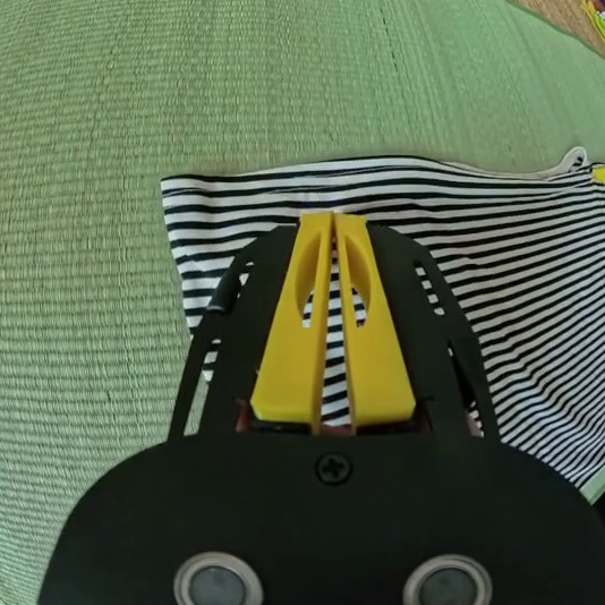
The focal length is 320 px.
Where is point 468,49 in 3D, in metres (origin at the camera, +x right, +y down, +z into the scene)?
(0.169, -0.252, 0.227)

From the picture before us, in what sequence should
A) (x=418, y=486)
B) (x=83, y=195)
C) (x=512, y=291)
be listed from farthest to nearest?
1. (x=512, y=291)
2. (x=83, y=195)
3. (x=418, y=486)

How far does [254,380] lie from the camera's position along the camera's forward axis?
7.4 centimetres

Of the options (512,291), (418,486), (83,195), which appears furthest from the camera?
(512,291)

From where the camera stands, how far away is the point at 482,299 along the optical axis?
21.4cm

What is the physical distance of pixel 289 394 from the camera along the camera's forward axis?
71 mm

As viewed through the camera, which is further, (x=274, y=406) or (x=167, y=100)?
(x=167, y=100)

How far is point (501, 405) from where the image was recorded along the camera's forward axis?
0.21 m

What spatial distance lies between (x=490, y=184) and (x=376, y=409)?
23.5cm

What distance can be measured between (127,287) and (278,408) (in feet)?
0.46

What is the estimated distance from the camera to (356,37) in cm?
19.8

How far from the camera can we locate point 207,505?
5.1 cm

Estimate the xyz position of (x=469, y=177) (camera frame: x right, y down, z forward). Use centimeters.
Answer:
(13.0, -9.3, 21.2)

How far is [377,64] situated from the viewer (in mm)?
203

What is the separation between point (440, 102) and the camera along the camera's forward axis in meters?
0.22

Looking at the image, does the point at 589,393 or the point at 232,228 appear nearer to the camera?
the point at 232,228

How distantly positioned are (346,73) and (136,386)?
256 mm

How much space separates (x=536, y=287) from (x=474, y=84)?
201 mm

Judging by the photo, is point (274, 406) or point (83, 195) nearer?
point (274, 406)

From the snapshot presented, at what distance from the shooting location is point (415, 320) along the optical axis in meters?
0.08

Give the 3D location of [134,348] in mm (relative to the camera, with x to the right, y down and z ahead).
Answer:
(-95, 29, 171)

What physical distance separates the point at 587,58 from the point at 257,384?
2.325 feet

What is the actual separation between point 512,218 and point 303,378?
0.25 metres
